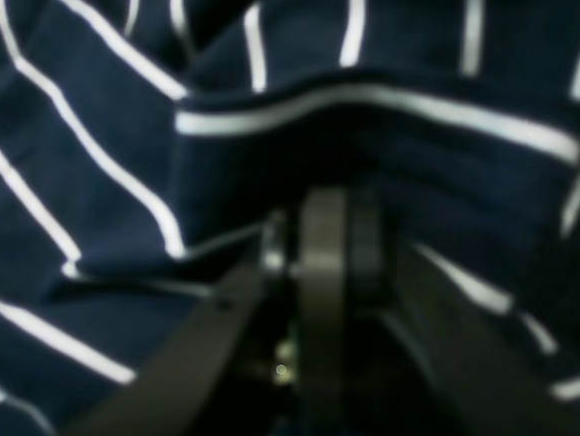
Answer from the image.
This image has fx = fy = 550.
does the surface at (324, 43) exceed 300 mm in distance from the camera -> No
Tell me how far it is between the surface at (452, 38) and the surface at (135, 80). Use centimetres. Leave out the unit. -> 8.7
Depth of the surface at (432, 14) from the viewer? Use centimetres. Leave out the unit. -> 11.9
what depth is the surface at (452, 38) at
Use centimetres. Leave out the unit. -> 11.7
